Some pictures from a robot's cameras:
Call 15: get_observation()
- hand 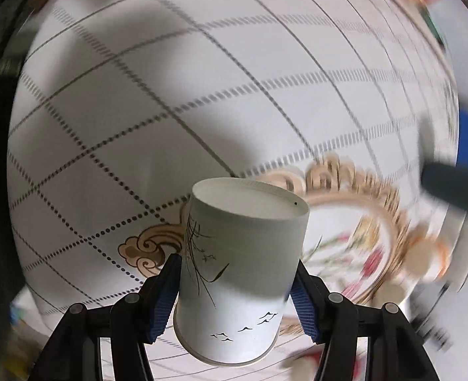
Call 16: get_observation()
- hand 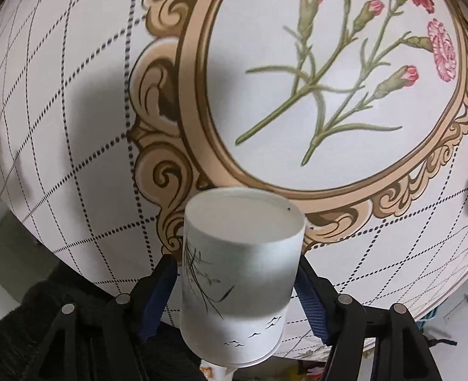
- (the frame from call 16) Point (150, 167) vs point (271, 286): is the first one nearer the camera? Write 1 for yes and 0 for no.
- 0
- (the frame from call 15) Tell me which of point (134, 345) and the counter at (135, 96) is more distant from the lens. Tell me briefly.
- The counter at (135, 96), it's more distant.
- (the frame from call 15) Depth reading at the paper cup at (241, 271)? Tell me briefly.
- Roughly 7.0 cm from the viewpoint.
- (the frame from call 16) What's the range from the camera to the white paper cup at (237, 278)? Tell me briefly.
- 7.0 cm, roughly.
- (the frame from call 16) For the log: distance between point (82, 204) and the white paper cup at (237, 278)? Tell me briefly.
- It comes to 11.3 cm.
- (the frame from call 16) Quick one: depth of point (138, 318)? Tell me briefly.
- Looks like 5.9 cm.
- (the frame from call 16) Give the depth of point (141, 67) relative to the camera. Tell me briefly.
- It's 7.2 cm away.
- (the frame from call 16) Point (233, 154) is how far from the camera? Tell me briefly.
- I'd estimate 8.9 cm.
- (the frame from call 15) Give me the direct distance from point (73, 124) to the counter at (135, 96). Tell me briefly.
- Straight line: 4.8 cm.
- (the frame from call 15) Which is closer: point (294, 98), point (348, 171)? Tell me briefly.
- It looks like point (294, 98) is nearer.
